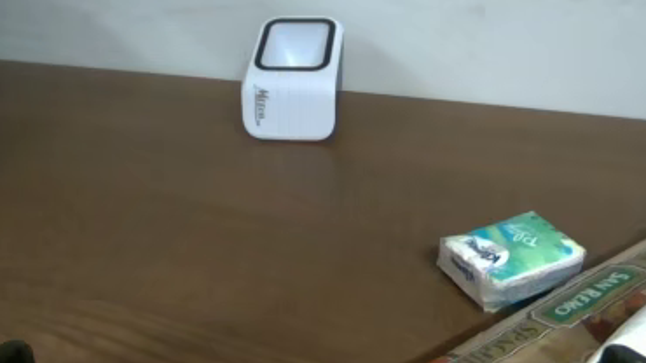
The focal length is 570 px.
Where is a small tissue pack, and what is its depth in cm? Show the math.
Pixel: (514, 257)
Endpoints: (452, 279), (574, 242)
Size in pixels = sqrt((574 - 452)^2 + (279 - 242)^2) = 127 px
Real size: about 7.9 cm
Depth = focal length * real size / size in pixels = 570 * 7.9 / 127 = 35.5 cm
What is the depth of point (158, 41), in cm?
72.2
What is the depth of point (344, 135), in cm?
55.9
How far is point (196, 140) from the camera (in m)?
0.56
